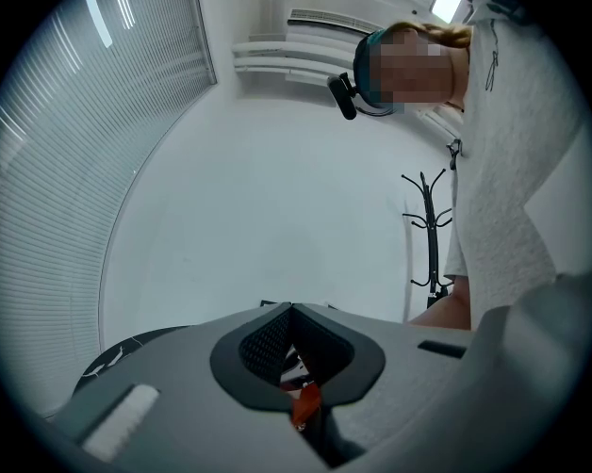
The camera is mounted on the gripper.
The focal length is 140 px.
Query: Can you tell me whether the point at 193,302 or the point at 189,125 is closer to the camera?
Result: the point at 193,302
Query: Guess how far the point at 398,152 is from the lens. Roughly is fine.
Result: 42 inches
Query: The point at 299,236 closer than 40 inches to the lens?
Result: yes
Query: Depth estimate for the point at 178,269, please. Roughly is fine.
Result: 27 inches
